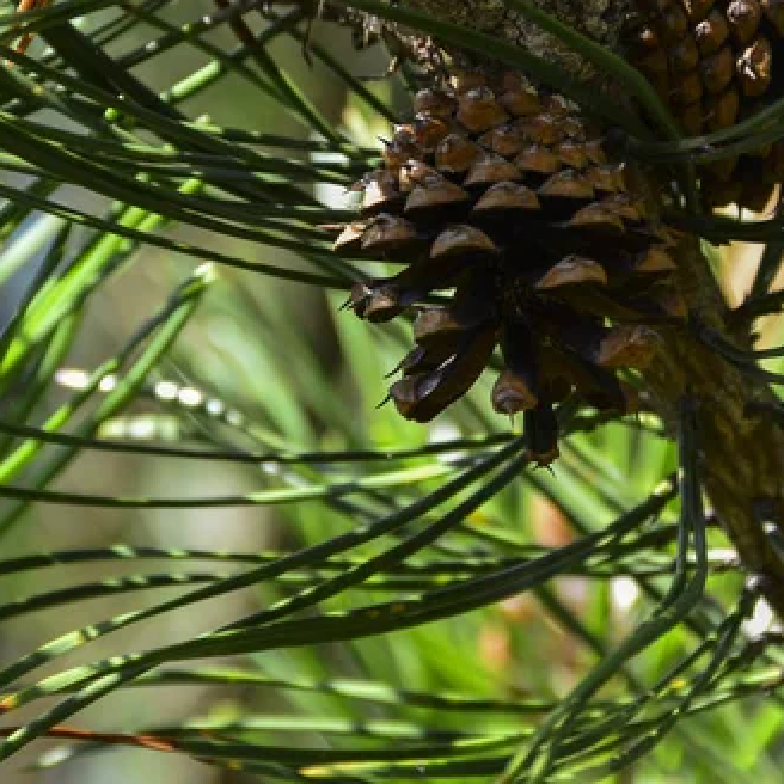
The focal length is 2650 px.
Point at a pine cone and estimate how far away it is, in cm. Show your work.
Position in the image: (510, 254)
Edge pixels: (429, 92), (596, 407)
Span in the image = √((596 - 429)² + (407 - 92)²) = 357 px
Actual span ≈ 6.5 cm
Distance from the camera = focal length · actual span / span in the image = 2650 · 6.5 / 357 = 48.2 cm
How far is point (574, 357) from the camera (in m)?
0.49
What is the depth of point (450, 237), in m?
0.47
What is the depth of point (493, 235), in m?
0.48
